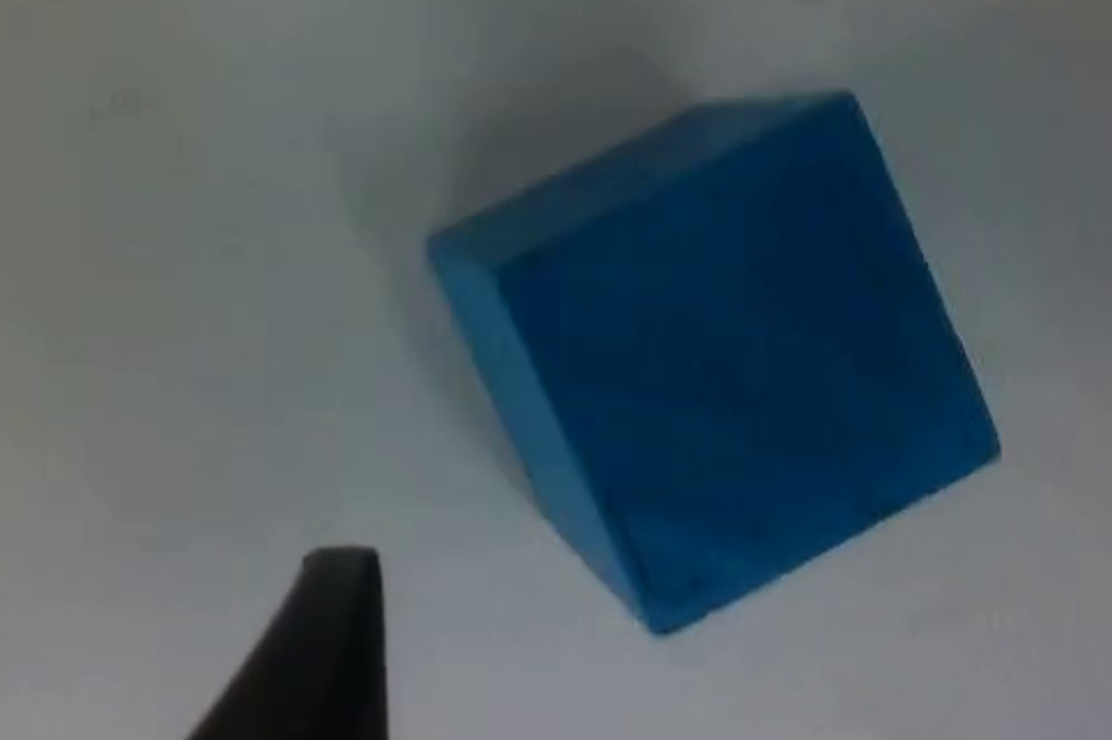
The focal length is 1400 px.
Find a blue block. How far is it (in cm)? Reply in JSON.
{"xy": [717, 350], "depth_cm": 16.7}
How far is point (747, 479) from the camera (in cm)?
16.9
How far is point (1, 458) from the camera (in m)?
0.201
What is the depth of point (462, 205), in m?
0.212
